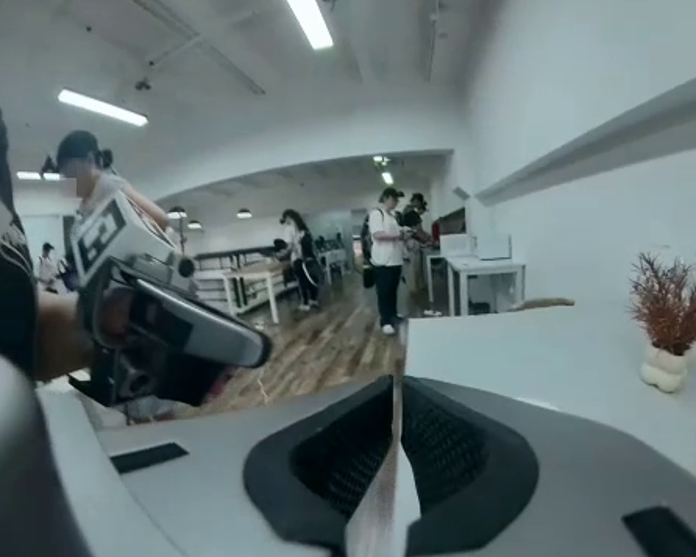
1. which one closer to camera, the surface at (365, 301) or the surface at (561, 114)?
surface at (561, 114)
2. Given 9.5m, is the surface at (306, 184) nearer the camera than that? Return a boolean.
true
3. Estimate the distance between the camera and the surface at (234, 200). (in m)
4.64
